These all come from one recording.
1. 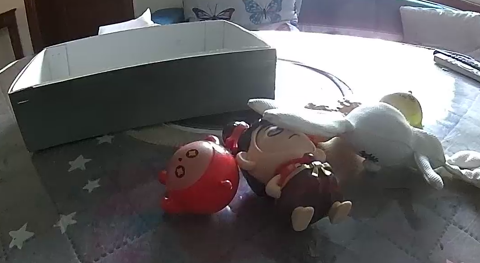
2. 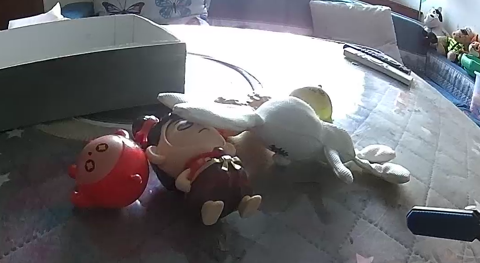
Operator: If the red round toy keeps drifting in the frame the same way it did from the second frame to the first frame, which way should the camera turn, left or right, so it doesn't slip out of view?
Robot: right
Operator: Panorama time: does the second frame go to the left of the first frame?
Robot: no
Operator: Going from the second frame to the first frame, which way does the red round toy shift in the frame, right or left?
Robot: right
